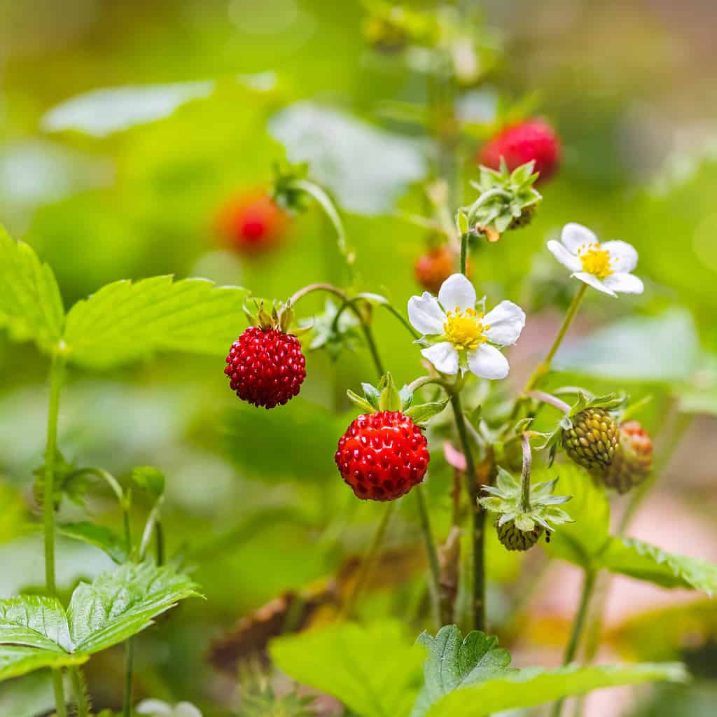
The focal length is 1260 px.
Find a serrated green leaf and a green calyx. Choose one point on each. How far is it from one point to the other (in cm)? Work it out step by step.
Serrated green leaf: at (152, 321), depth ≈ 19.7 cm
Green calyx: at (395, 400), depth ≈ 17.4 cm
Difference in the image plane ≈ 3.9 cm
Depth difference = 19.7 − 17.4 = 2.3 cm
Straight-line distance = √(difference in the image plane² + depth difference²) = √(3.9² + 2.3²) = 4.5 cm
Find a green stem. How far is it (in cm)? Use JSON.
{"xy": [48, 502], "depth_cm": 19.5}
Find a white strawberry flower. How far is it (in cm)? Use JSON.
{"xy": [465, 330], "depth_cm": 17.7}
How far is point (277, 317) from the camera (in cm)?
17.9
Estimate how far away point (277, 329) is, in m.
0.178
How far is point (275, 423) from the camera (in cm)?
24.5
